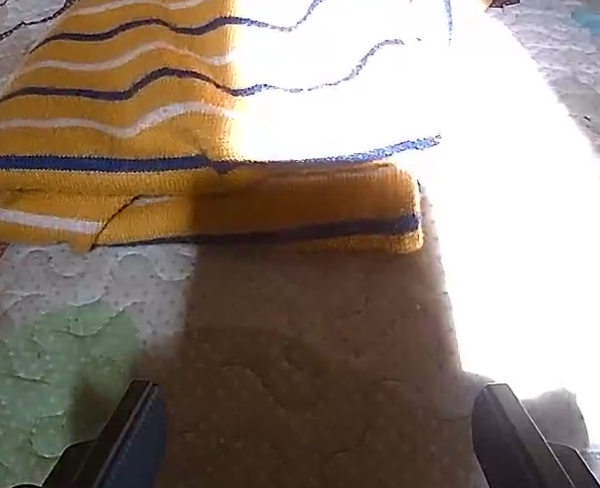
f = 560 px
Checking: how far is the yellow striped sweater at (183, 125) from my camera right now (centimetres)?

18.7 centimeters

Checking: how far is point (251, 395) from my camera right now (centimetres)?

16.1 centimeters

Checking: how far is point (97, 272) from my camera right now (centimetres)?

20.1 centimeters

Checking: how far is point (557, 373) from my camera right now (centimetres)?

15.1 centimeters

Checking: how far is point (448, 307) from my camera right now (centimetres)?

17.4 centimeters

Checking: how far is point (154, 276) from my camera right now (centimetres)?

19.6 centimeters

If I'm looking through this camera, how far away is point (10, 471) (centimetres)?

14.7 centimeters

